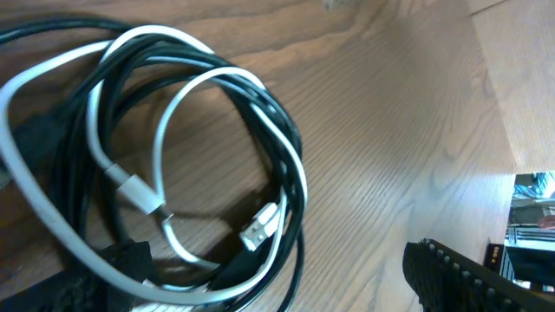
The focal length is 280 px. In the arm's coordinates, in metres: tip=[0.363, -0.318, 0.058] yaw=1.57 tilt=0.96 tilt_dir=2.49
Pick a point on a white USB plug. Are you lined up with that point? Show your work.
White USB plug: pixel (261, 230)
Where the gripper would land if lowered vertically: (194, 246)
Error right in the picture ~ 0.028 m
Error up in the picture ~ 0.008 m
Picture right, in the arm's axes = (cos(yaw), sin(yaw)) = (cos(1.57), sin(1.57)) = (0.001, 1.000)
Picture up, in the arm's axes = (-sin(yaw), cos(yaw)) = (-1.000, 0.001)
Move = error right * picture right + error up * picture up = 0.028 * (0.001, 1.000) + 0.008 * (-1.000, 0.001) = (-0.008, 0.028) m
Goal = tip + move = (0.363, -0.318) + (-0.008, 0.028) = (0.355, -0.290) m
Length of the move = sqrt((-0.008)**2 + 0.028**2) = 0.029 m
Lined up (within 0.02 m)? 0.029 >= 0.02, so no
